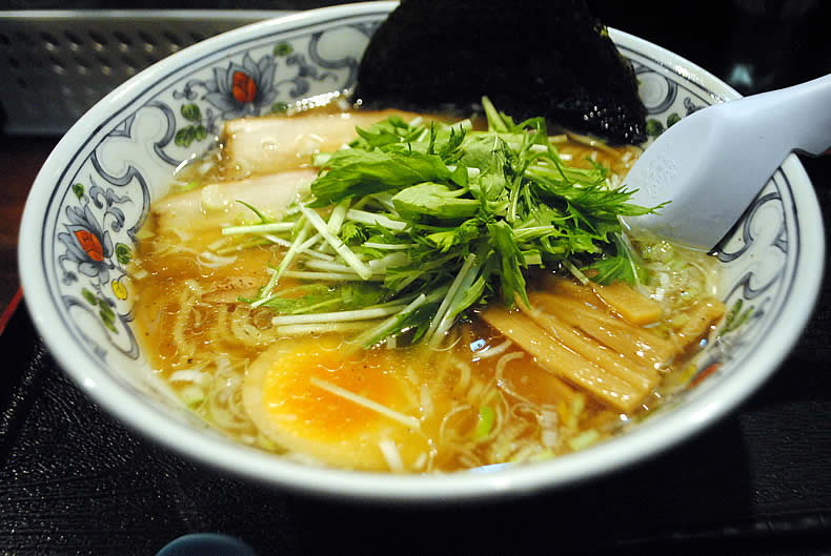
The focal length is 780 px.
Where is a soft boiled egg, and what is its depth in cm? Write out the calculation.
Position in the image: (338, 404)
Edge pixels: (247, 372), (428, 441)
Size in the image = sqrt((428 - 247)^2 + (441 - 372)^2) = 194 px
Actual size ≈ 4.6 cm
Distance from the camera = focal length * actual size / size in the image = 780 * 4.6 / 194 = 18.5 cm
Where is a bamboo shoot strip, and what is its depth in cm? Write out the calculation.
Position in the image: (564, 359)
Edge pixels: (484, 311), (635, 406)
Size in the image = sqrt((635 - 484)^2 + (406 - 311)^2) = 178 px
Actual size ≈ 4.4 cm
Distance from the camera = focal length * actual size / size in the image = 780 * 4.4 / 178 = 19.3 cm
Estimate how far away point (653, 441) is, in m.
0.144
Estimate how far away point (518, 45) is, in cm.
27.5
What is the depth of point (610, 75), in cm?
25.7
